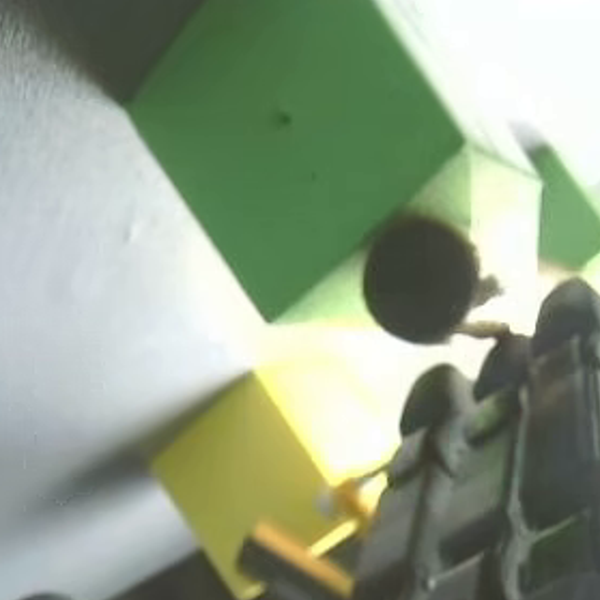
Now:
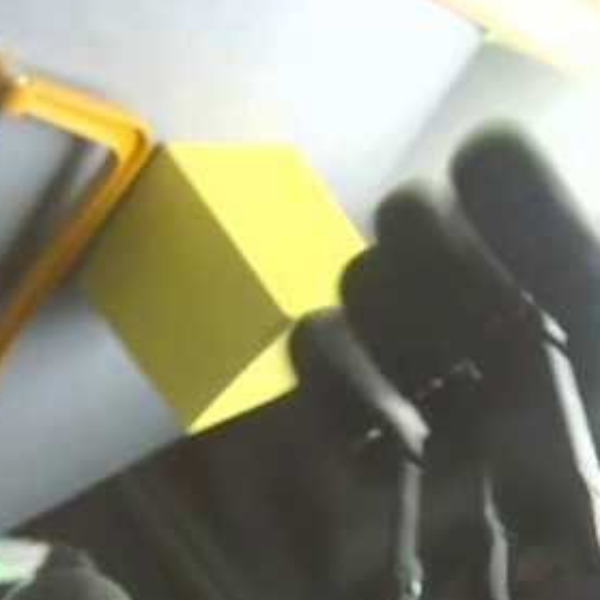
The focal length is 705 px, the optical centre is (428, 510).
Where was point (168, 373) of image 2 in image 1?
[229, 549]
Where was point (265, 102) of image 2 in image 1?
[333, 332]
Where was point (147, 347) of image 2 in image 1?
[211, 526]
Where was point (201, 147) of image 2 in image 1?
[279, 366]
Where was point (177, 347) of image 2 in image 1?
[241, 529]
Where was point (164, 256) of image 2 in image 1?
[241, 454]
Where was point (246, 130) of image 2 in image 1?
[313, 351]
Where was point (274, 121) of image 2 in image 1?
[334, 343]
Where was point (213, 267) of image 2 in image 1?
[287, 468]
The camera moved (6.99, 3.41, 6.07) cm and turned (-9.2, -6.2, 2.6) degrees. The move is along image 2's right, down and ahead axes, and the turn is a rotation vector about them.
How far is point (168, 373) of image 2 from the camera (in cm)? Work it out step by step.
Same point in image 1: (229, 549)
Lens distortion: small
Corrected for the turn = (229, 549) rotated by (9.2, 6.2, -2.6) degrees = (308, 443)
Shift in x = 308 - 168 = 140 px
Pixels from centre = 308 - 428 = -120 px
Depth = (focal length * move right - pixels from centre * move ahead) / shift = (705 * 6.99 - (-120) * 6.07) / 140 = (4927.95 - (-728.4)) / 140 = 5656.35 / 140 = 40.4 cm
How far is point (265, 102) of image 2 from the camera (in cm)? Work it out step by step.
Same point in image 1: (333, 332)
Lens distortion: small
Corrected for the turn = (333, 332) rotated by (9.2, 6.2, -2.6) degrees = (396, 211)
Shift in x = 396 - 265 = 131 px
Pixels from centre = 396 - 428 = -32 px
Depth = (focal length * move right - pixels from centre * move ahead) / shift = (705 * 6.99 - (-32) * 6.07) / 131 = (4927.95 - (-194.24)) / 131 = 5122.19 / 131 = 39.1 cm
